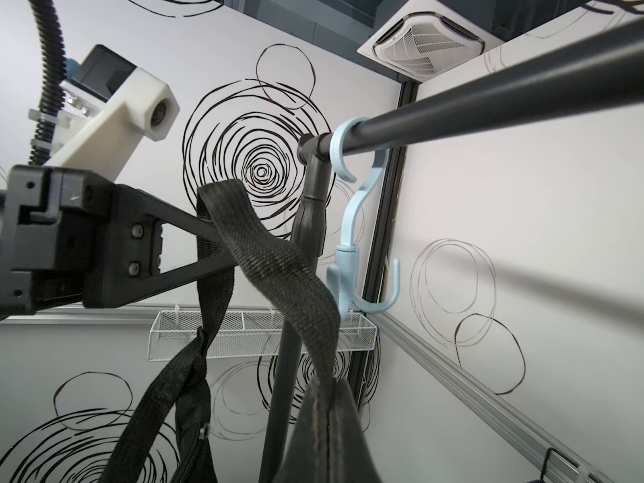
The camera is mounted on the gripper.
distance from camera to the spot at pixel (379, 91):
63.3 centimetres
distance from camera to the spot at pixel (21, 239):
12.3 centimetres
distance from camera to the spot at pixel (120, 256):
15.7 centimetres
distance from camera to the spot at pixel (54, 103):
16.6 centimetres
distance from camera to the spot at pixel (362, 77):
61.2 centimetres
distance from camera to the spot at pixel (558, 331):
34.3 centimetres
